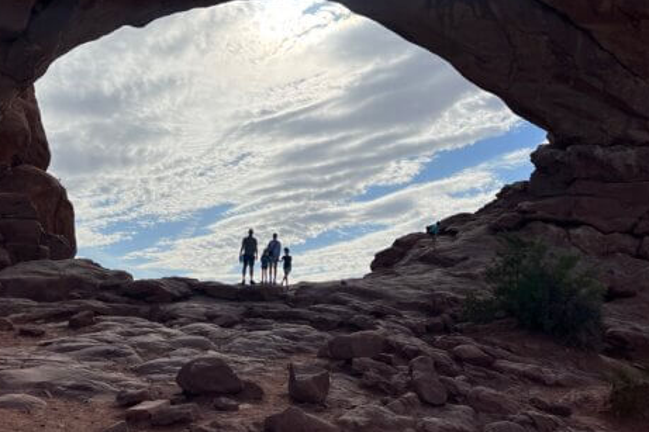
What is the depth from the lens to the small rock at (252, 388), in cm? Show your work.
Edge pixels: (237, 394), (265, 394)
Actual span across the view ≈ 27.7 cm
Span in pixels = 265 − 237 = 28 px
Focal length ≈ 800 px
Distance = focal length × actual span / span in pixels = 800 × 27.7 / 28 = 791.4 cm
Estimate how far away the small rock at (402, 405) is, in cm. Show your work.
Edge pixels: (384, 404), (420, 404)
Actual span across the view ≈ 36.9 cm
Span in pixels = 420 − 384 = 36 px
Distance = focal length × actual span / span in pixels = 800 × 36.9 / 36 = 820.0 cm
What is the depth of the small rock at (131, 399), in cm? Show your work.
Edge pixels: (115, 403), (149, 390)
Actual span across the view ≈ 33.6 cm
Span in pixels = √((149 − 115)² + (403 − 390)²) = 36 px
Distance = focal length × actual span / span in pixels = 800 × 33.6 / 36 = 746.7 cm
